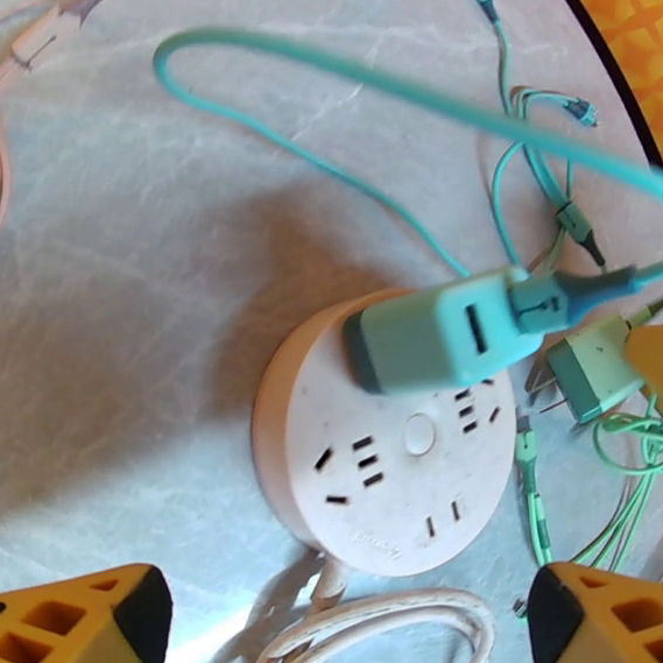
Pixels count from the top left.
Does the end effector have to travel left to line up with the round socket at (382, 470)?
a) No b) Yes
a) No
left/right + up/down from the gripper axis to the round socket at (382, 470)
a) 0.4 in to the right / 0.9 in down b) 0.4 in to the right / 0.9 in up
a) 0.4 in to the right / 0.9 in down
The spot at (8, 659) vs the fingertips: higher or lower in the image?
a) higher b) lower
b) lower
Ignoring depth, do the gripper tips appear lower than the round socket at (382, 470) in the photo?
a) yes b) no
a) yes
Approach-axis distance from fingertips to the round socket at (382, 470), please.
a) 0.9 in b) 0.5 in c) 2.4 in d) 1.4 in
c) 2.4 in
